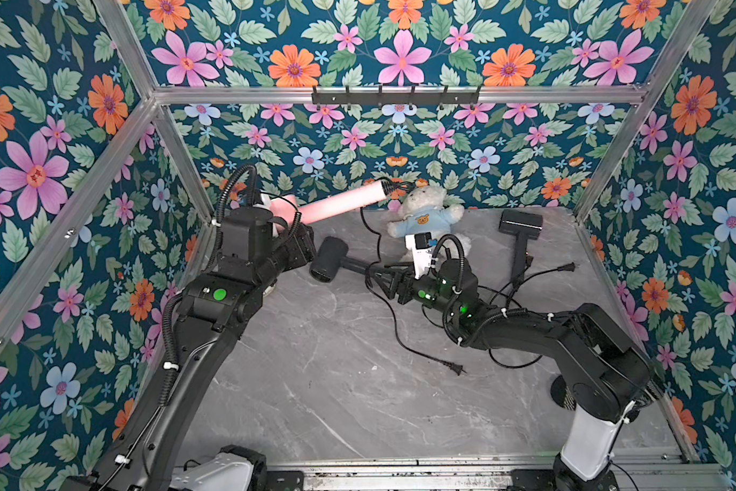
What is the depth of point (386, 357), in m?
0.928
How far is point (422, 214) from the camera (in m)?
1.104
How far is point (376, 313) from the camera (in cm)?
100.1
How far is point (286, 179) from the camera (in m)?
1.168
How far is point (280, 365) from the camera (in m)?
0.924
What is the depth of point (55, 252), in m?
0.652
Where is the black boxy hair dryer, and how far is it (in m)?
(526, 225), 1.122 m
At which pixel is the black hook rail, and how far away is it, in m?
(349, 98), 0.941 m
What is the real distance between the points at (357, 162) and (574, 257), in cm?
68.2
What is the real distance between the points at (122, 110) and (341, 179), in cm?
55.9
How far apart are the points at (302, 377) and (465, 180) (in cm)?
72.0
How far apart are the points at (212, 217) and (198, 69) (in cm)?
47.3
